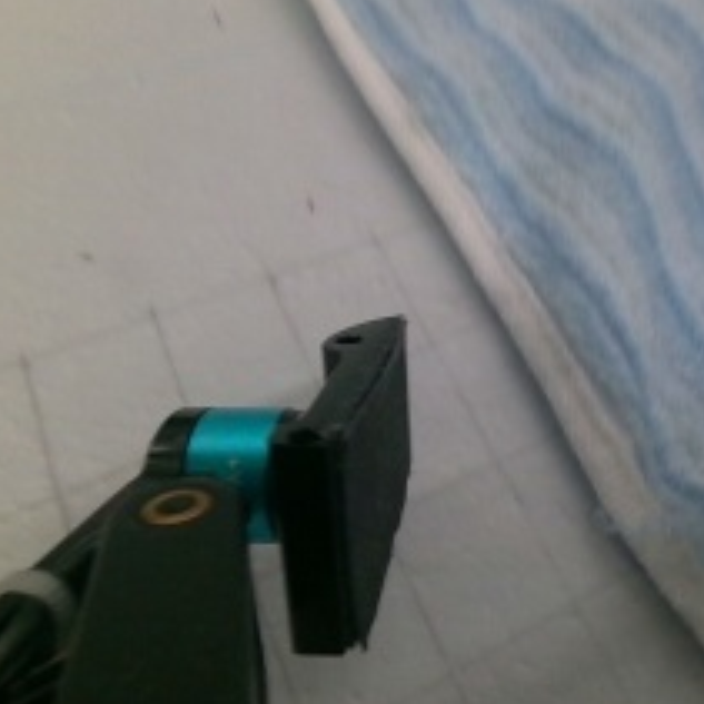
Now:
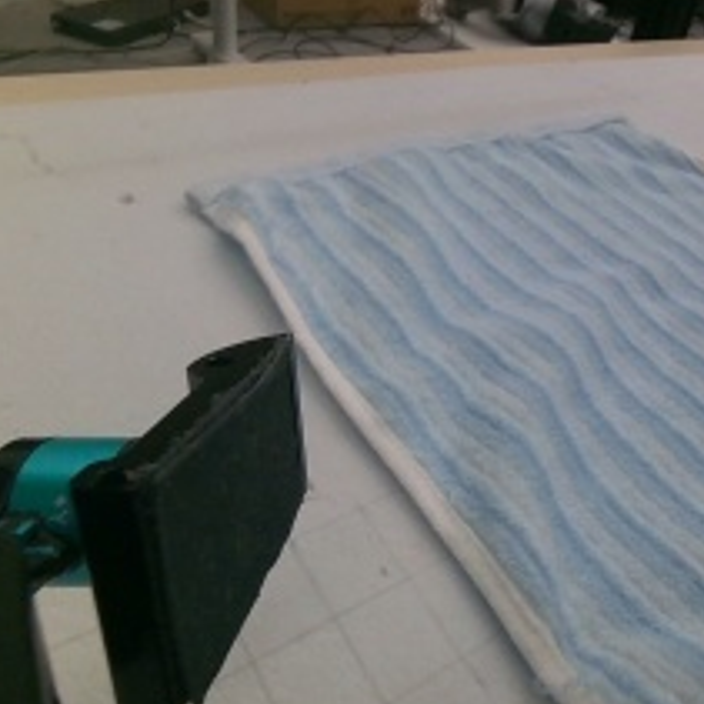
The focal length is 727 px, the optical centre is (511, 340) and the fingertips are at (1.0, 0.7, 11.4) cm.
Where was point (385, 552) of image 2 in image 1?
[403, 304]
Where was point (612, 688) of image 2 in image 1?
out of view
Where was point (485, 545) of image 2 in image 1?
[547, 309]
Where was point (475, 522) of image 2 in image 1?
[536, 274]
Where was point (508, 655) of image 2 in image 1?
[564, 469]
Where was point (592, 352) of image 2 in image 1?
out of view
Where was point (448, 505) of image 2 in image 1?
[500, 246]
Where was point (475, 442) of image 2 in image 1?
[549, 157]
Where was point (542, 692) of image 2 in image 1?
[607, 528]
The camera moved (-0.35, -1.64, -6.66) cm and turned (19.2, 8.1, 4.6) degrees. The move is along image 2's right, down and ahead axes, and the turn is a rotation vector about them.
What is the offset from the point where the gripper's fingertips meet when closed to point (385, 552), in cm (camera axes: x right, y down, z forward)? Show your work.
In image 1: (403, 304)
Lens distortion: small
Corrected for the turn = (403, 304) rotated by (-19.2, -8.1, -4.6) degrees = (294, 571)
Disparity in x = 294 − 385 = -91 px
Pixels from centre = 294 − 511 = -217 px
Depth = (focal length × move right − pixels from centre × move ahead) ÷ disparity = (727 × (-0.35) − (-217) × (-6.66)) ÷ (-91) = (-254.45 − 1445.22) ÷ (-91) = -1699.67 ÷ (-91) = 18.7 cm
Right of the camera = (x − centre x) × depth ÷ focal length = (385 − 511) × 18.7 ÷ 727 = -3.2 cm
Down from the camera = (y − centre y) × depth ÷ focal length = (552 − 340) × 18.7 ÷ 727 = 5.5 cm
From the fingertips = (right, down, depth) − fingertips = (-3.2, 5.5, 18.7) − (1.0, 0.7, 11.4) = (-4.2, 4.8, 7.3) cm
Between the fingers? no
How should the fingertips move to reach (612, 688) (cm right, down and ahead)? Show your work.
In image 1: out of view, so can't triangulate
Depth ≈ 16.8 cm
Right of the camera = (x − centre x) × depth ÷ focal length = (612 − 511) × 16.8 ÷ 727 = 2.3 cm
Down from the camera = (y − centre y) × depth ÷ focal length = (688 − 340) × 16.8 ÷ 727 = 8.0 cm
From the fingertips = (right, down, depth) − fingertips = (2.3, 8.0, 16.8) − (1.0, 0.7, 11.4) = (1.3, 7.3, 5.4) cm
Between the fingers? no
